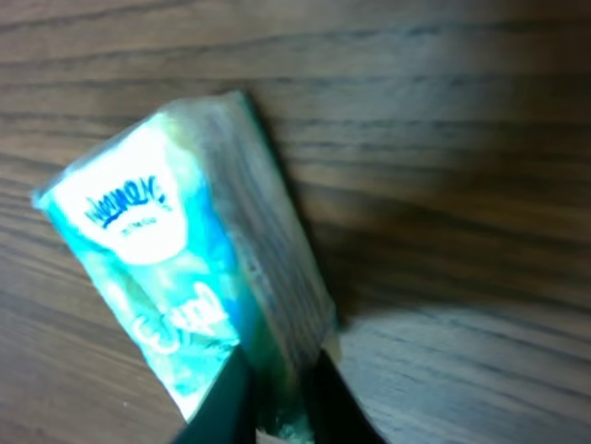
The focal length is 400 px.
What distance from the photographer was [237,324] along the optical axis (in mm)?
79

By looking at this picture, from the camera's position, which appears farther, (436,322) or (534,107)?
(436,322)

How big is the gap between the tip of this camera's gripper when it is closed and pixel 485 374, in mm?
47

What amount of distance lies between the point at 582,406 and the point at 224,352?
8.1 cm

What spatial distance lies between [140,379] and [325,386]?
11.0 centimetres

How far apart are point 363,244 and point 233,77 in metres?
0.047

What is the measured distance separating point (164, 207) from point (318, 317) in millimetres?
43

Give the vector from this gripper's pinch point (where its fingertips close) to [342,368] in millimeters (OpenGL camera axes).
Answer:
(14, -7, -17)

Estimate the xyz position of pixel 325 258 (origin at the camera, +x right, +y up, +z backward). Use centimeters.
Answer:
(0.7, -0.9, -9.8)

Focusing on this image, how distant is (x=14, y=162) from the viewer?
0.128 meters

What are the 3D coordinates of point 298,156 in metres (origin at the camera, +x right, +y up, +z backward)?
(0.001, 0.015, -0.089)

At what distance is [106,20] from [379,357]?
0.107 meters

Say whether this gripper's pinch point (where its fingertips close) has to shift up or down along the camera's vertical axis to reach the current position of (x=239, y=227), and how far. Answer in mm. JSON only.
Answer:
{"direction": "up", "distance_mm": 33}

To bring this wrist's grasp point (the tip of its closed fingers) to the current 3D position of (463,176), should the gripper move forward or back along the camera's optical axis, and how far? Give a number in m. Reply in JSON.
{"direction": "back", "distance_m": 0.017}

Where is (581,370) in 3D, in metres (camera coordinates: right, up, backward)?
(0.062, -0.032, -0.086)

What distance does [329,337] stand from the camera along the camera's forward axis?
9.9 cm

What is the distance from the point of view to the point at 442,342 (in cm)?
9.6

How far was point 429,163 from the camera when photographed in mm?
79

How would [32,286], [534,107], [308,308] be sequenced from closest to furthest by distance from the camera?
[534,107]
[308,308]
[32,286]

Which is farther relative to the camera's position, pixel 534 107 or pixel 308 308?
pixel 308 308

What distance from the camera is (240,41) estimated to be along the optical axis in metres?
0.083

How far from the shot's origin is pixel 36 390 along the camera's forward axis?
0.199 m

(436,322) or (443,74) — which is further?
(436,322)

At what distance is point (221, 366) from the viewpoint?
87mm

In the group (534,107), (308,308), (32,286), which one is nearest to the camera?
(534,107)

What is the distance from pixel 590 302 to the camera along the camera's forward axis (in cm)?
7.9

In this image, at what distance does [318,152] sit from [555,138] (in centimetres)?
4.4
